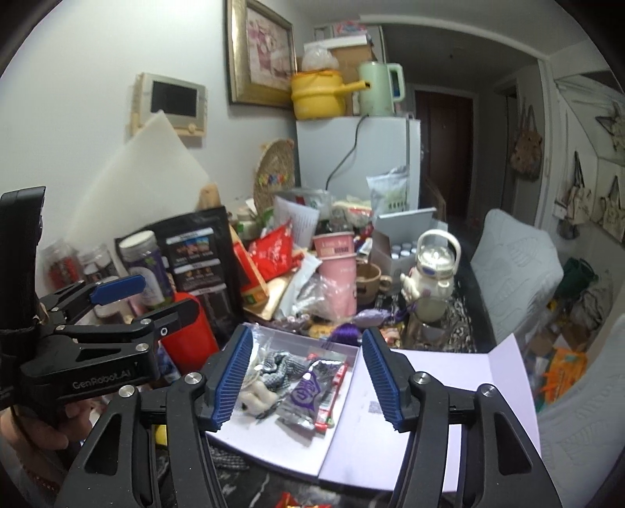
Pixel <363, 211> vs pixel <159, 163>: how much deeper into the scene is the first (inches)? Use a full sentence. -> Pixel <363, 211> sits deeper in the scene than pixel <159, 163>, by 11.8 inches.
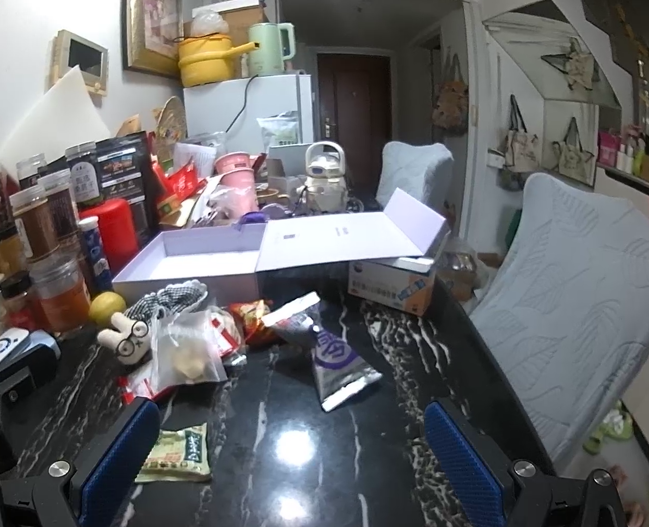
Pixel <251, 80> vs pixel <250, 417>: how much deeper into the scene is the first (inches)? Use a full sentence. -> Pixel <251, 80> sits deeper in the scene than pixel <250, 417>, by 32.6 inches.
